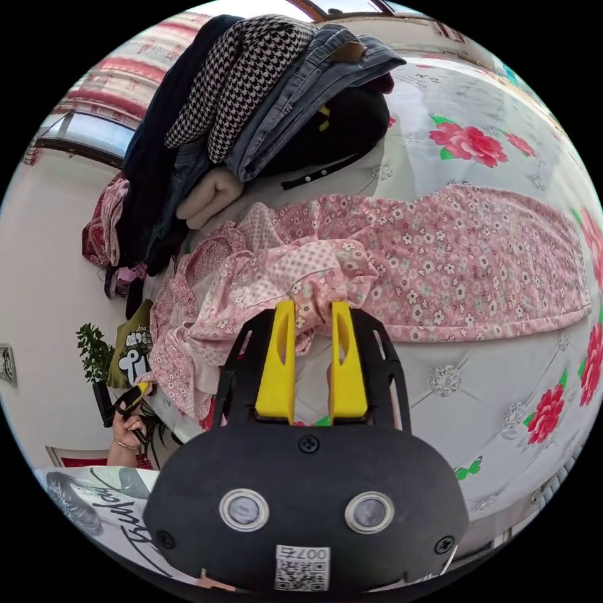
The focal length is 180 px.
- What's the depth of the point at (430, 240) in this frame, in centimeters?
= 15.0
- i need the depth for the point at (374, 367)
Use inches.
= 2.9
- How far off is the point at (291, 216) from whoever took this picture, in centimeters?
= 25.3
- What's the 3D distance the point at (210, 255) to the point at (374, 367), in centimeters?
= 41.7
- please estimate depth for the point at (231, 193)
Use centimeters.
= 31.3
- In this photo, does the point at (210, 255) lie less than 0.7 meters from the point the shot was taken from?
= Yes
